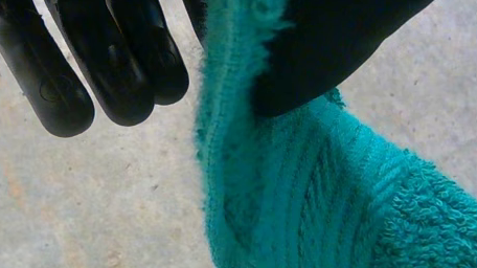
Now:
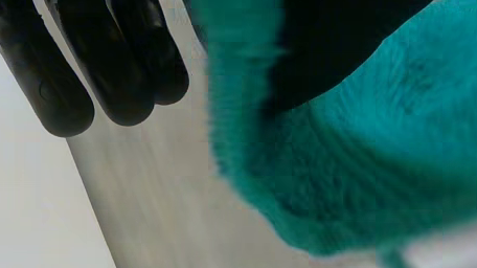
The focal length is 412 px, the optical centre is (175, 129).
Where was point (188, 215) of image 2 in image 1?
out of view
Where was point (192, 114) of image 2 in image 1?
out of view
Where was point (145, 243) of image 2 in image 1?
out of view
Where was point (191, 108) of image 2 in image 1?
out of view
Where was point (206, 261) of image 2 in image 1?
out of view
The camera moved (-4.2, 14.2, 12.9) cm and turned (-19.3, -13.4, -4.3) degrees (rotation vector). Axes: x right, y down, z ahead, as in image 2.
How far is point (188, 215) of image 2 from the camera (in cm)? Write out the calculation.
Same point in image 1: out of view, so can't triangulate
Depth by eye: about 63.4 cm
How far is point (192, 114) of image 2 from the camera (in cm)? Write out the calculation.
Same point in image 1: out of view, so can't triangulate
Depth by eye: about 61.8 cm
